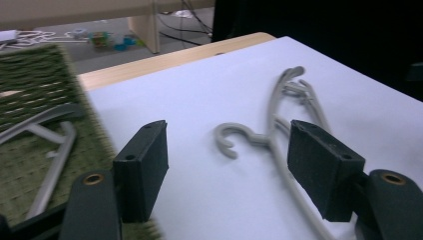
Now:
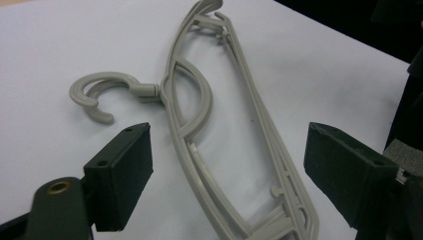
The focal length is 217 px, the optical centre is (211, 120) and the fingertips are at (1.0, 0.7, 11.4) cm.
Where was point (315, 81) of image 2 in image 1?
[386, 140]
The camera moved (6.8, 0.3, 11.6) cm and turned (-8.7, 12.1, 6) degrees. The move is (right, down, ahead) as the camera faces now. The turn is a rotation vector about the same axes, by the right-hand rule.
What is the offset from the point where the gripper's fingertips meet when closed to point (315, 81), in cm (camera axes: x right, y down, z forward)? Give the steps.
Same point in image 1: (386, 140)
Lens distortion: small
Corrected for the turn = (386, 140) rotated by (8.7, -12.1, -6) degrees = (320, 93)
Parallax in y = 93 - 81 = 12 px
Pixels from centre = 93 - 120 = -27 px
Depth = (focal length * move down - pixels from centre * move ahead) / parallax = (217 * 0.3 - (-27) * 11.6) / 12 = (65.1 - (-313.2)) / 12 = 378.3 / 12 = 31.5 cm
Right of the camera = (x - centre x) * depth / focal length = (315 - 211) * 31.5 / 217 = 15.1 cm
Down from the camera = (y - centre y) * depth / focal length = (81 - 120) * 31.5 / 217 = -5.7 cm
From the fingertips = (right, down, depth) - fingertips = (15.1, -5.7, 31.5) - (1.0, 0.7, 11.4) = (14.1, -6.4, 20.1) cm
Would the fingertips close on that exact spot? no
